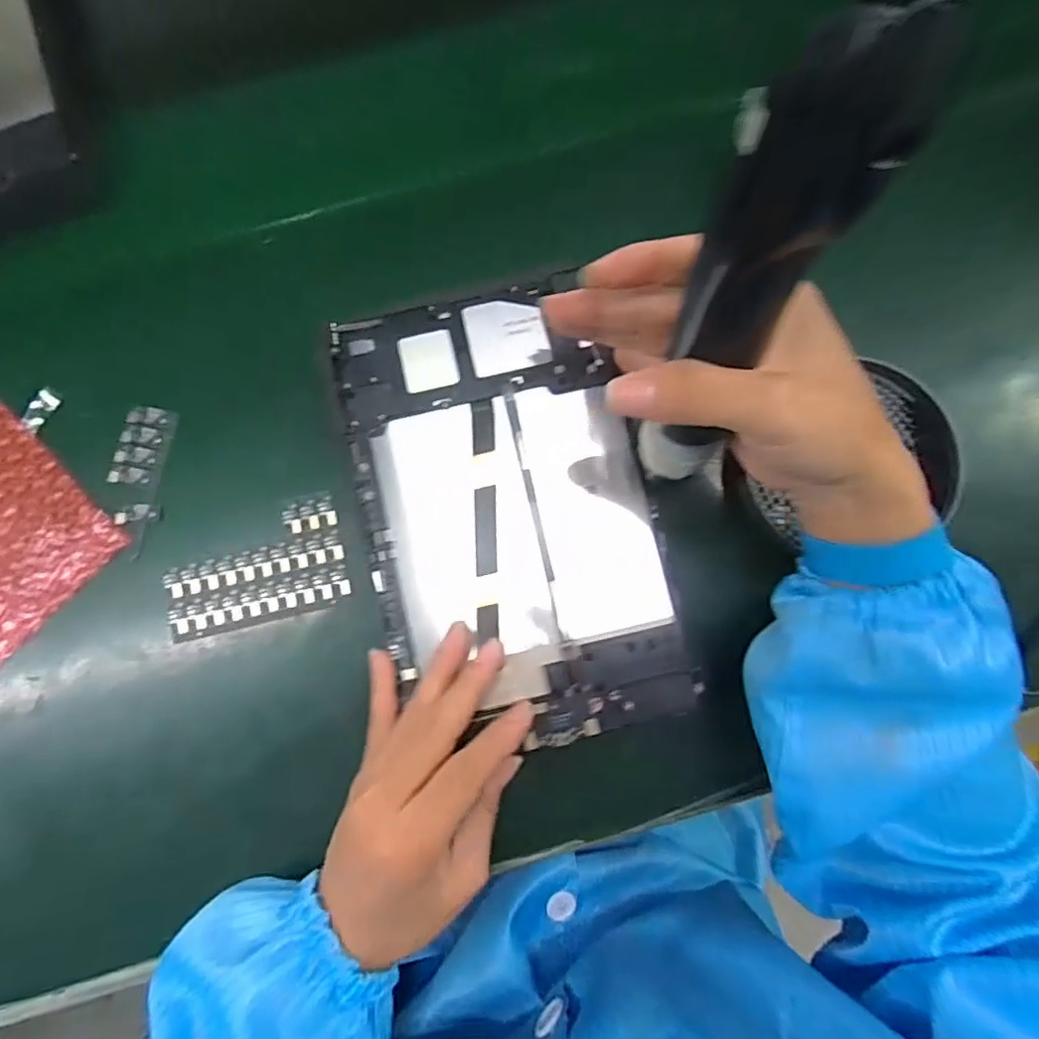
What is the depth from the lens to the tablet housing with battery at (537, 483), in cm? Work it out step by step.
Edges: (443, 300), (564, 746)
Real span across the view ≈ 24.3 cm
Apparent span = sqrt((564 - 443)^2 + (746 - 300)^2) = 462 px
Focal length ≈ 590 px
Distance from the camera = focal length * real span / apparent span = 590 * 24.3 / 462 = 31.0 cm
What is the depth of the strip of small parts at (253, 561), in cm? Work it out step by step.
Edges: (163, 584), (343, 547)
Real span across the view ≈ 10.2 cm
Apparent span = sqrt((343 - 163)^2 + (584 - 547)^2) = 184 px
Distance from the camera = focal length * real span / apparent span = 590 * 10.2 / 184 = 32.7 cm
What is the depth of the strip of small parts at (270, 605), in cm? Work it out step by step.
Edges: (168, 624), (349, 580)
Real span across the view ≈ 10.2 cm
Apparent span = sqrt((349 - 168)^2 + (624 - 580)^2) = 186 px
Distance from the camera = focal length * real span / apparent span = 590 * 10.2 / 186 = 32.4 cm
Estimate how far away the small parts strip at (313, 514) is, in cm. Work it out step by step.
Edges: (281, 521), (335, 509)
Real span across the view ≈ 3.1 cm
Apparent span = sqrt((335 - 281)^2 + (521 - 509)^2) = 55 px
Distance from the camera = focal length * real span / apparent span = 590 * 3.1 / 55 = 33.3 cm
